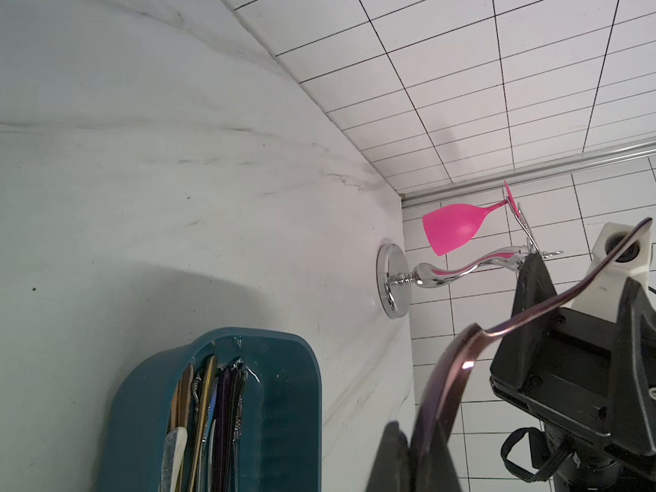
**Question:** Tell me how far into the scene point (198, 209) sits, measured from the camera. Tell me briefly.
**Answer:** Point (198, 209) has a depth from the camera of 36 centimeters.

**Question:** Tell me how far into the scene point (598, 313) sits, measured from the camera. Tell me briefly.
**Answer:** Point (598, 313) has a depth from the camera of 19 centimeters.

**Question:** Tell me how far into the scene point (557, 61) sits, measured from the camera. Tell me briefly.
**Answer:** Point (557, 61) has a depth from the camera of 47 centimeters.

